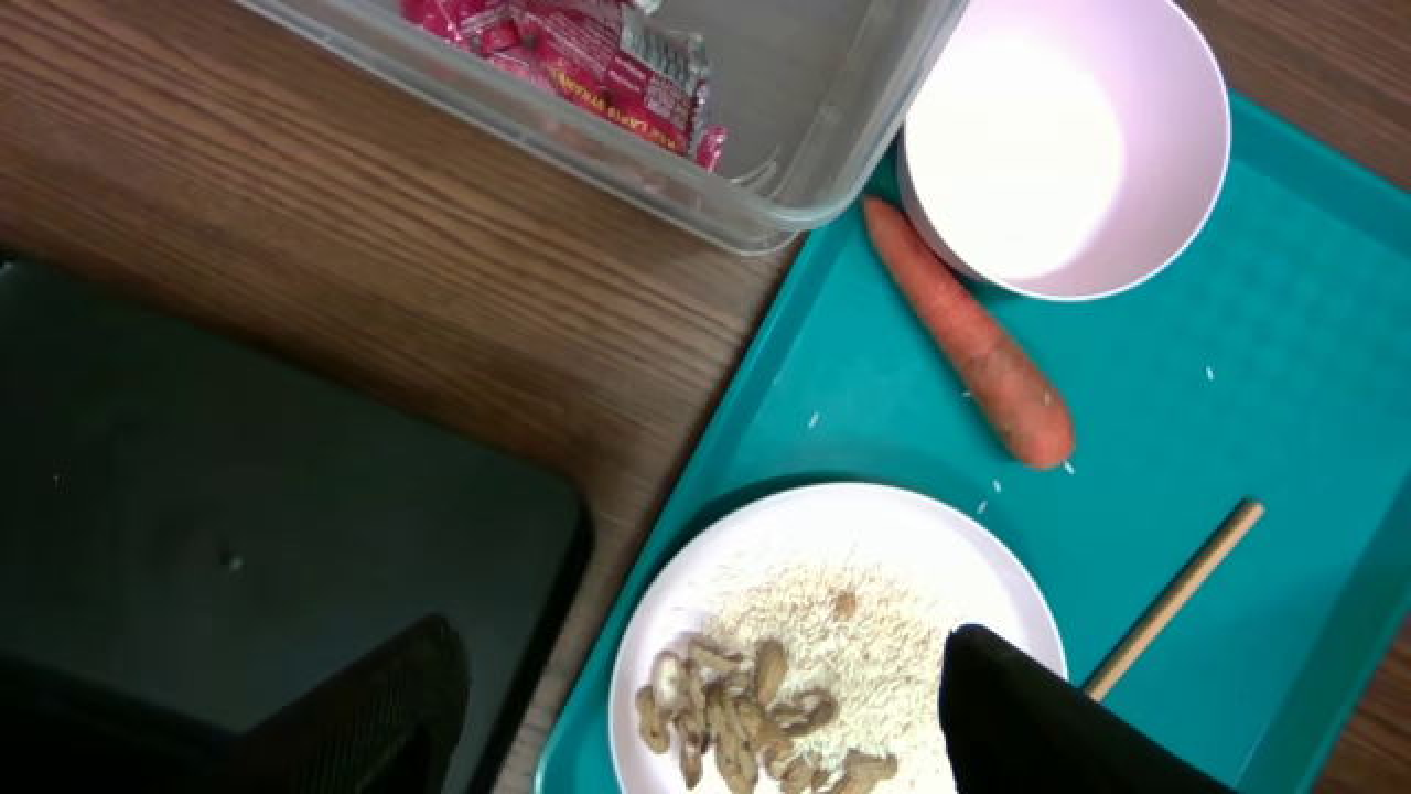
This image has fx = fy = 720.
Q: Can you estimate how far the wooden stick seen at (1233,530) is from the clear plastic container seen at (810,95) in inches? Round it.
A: 10 in
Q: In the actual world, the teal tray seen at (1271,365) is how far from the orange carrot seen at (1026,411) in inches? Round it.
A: 5 in
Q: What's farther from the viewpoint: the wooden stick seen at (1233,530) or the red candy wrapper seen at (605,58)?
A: The wooden stick
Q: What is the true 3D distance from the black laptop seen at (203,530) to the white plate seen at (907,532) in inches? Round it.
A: 11 in
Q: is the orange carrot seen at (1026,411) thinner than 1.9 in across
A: Yes
